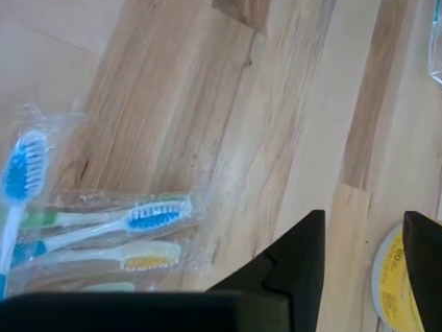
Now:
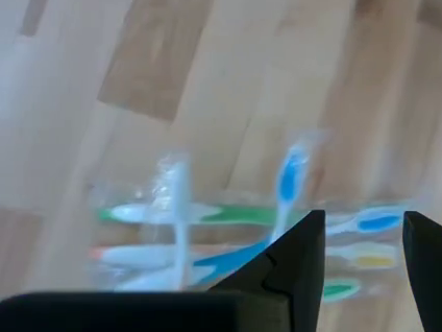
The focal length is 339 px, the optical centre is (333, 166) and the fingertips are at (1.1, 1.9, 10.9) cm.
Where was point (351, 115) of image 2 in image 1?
[128, 98]
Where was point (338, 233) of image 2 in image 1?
[104, 233]
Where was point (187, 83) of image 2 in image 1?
out of view
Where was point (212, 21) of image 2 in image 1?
out of view
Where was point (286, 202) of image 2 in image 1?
[17, 199]
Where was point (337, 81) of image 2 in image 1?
[110, 57]
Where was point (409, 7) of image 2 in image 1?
out of view
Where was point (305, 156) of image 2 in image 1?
[48, 145]
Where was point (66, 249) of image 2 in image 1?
out of view
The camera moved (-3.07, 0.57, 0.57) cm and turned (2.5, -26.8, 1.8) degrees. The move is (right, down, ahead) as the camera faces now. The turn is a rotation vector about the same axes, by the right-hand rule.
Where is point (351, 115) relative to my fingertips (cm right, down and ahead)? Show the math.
In image 1: (128, 98)
Lens distortion: small
Without the rotation = (128, 98) rotated by (-2.5, 26.8, -1.8) degrees = (306, 125)
Disparity in x = 306 - 351 = -45 px
Pixels from centre = 306 - 333 = -27 px
Depth = (focal length * move right - pixels from centre * move ahead) / disparity = (339 * (-3.07) - (-27) * 0.57) / (-45) = (-1040.73 - (-15.39)) / (-45) = -1025.34 / (-45) = 22.8 cm
Right of the camera = (x - centre x) * depth / focal length = (351 - 333) * 22.8 / 339 = 1.2 cm
Down from the camera = (y - centre y) * depth / focal length = (115 - 166) * 22.8 / 339 = -3.4 cm
Offset = (right, down, depth) - fingertips = (1.2, -3.4, 22.8) - (1.1, 1.9, 10.9) = (0.1, -5.3, 11.9) cm
Between the fingers? no
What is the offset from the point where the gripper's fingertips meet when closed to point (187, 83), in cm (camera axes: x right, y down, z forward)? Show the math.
In image 1: out of view, so can't triangulate
Depth ~ 21.1 cm
Right of the camera = (x - centre x) * depth / focal length = (187 - 333) * 21.1 / 339 = -9.1 cm
Down from the camera = (y - centre y) * depth / focal length = (83 - 166) * 21.1 / 339 = -5.2 cm
Offset = (right, down, depth) - fingertips = (-9.1, -5.2, 21.1) - (1.1, 1.9, 10.9) = (-10.2, -7.1, 10.2) cm
Between the fingers? no
